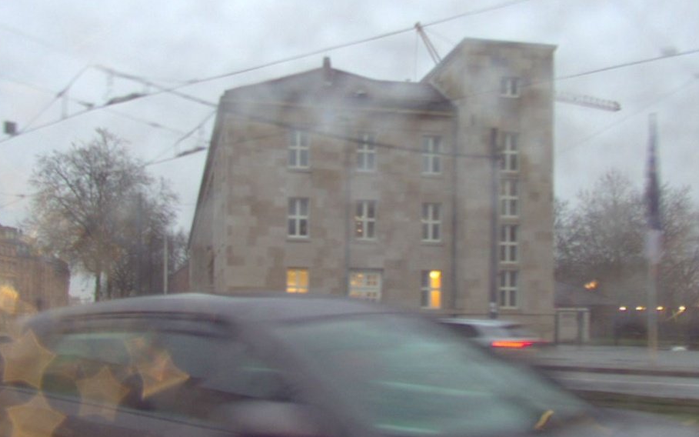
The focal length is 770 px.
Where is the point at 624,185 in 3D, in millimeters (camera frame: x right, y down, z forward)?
(23809, -2665, 68823)

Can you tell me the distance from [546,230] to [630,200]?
29.7m

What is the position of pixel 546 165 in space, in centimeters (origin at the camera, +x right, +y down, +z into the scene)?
(1033, -262, 4156)

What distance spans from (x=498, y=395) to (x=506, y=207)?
38.2 m

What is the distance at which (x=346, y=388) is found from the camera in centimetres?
368

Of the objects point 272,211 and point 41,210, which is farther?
point 41,210

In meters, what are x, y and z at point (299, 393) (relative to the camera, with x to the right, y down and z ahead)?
(-0.26, 0.86, 3.84)

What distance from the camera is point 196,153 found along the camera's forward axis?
19.5 metres

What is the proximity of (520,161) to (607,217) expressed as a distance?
30454mm

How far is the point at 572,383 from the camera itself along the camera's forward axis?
10.2 ft

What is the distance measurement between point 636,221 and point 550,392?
230 feet

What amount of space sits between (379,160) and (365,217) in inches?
118

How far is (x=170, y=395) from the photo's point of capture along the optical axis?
4185 millimetres

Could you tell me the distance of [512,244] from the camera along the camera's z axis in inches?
1744

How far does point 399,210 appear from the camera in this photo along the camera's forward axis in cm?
4092

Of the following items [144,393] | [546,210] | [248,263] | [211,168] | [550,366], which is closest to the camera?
[550,366]

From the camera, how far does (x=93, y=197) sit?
66058mm

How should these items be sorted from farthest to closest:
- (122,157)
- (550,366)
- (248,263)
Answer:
(122,157), (248,263), (550,366)

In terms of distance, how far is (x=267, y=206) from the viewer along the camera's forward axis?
129 ft

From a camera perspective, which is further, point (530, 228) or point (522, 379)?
point (530, 228)

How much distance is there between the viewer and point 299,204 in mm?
39972

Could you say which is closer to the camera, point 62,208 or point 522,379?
point 522,379

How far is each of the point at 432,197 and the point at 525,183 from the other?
488 centimetres
